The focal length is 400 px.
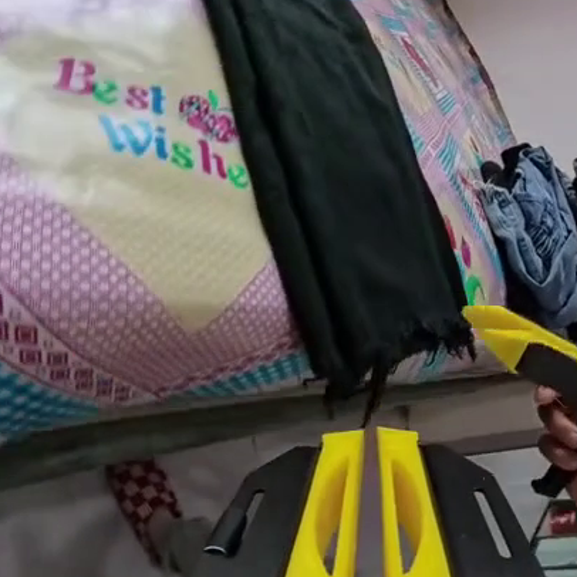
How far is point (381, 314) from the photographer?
0.932 feet

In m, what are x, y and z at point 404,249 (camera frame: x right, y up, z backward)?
(0.096, 0.036, -0.340)

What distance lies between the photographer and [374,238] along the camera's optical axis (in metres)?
0.312

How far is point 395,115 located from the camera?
439mm

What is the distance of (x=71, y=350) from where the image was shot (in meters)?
0.163

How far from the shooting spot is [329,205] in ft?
0.910

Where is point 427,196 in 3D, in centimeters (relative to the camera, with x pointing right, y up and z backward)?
(13.9, 10.3, -41.6)

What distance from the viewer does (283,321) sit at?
23.3 cm

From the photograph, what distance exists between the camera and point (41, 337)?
0.152 m

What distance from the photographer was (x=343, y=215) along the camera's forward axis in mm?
291

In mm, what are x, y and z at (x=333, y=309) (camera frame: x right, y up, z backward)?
(27, -12, -251)

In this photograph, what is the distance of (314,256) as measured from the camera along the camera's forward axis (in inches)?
10.04
